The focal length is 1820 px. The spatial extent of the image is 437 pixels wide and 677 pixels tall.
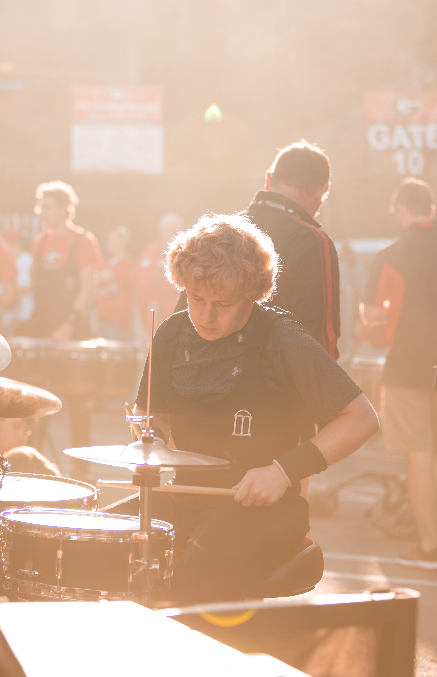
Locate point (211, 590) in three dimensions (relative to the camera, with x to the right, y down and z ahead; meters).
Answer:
(-0.02, 0.62, 4.52)

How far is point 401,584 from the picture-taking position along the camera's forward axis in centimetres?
836

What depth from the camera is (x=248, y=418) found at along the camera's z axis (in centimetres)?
495

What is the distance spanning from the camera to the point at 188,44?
2809 centimetres

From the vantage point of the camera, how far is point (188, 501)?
5.09m

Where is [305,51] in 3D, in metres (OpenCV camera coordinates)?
(1.24, -4.07, 25.93)

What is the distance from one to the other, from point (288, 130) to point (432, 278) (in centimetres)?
758

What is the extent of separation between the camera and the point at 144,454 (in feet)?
13.7

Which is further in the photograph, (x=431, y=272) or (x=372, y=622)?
(x=431, y=272)

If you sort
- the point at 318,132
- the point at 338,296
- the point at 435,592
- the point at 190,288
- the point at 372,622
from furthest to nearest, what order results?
the point at 318,132 → the point at 435,592 → the point at 338,296 → the point at 190,288 → the point at 372,622

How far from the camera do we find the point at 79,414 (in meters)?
12.5

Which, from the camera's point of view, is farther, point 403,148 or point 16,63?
point 16,63

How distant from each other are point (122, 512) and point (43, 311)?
7.71 m

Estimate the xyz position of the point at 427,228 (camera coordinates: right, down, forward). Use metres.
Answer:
(1.09, -0.57, 9.50)

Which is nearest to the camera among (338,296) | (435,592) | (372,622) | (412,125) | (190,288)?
(372,622)

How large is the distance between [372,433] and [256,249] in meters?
0.59

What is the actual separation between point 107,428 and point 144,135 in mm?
7416

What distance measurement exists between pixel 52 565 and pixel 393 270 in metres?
5.36

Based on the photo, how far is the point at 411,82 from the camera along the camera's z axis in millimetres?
24104

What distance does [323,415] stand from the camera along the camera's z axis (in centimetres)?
487

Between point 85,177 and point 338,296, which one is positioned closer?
point 338,296

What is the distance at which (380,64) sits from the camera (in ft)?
82.8

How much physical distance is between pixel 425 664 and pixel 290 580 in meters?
1.93
